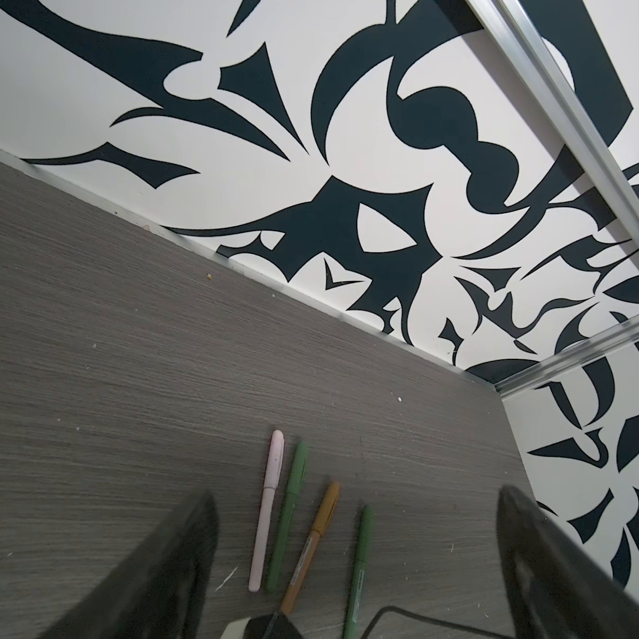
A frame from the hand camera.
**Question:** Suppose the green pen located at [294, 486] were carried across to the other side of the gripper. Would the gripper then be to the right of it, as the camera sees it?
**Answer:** no

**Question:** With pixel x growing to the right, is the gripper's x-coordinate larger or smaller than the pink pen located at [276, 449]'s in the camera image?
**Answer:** larger

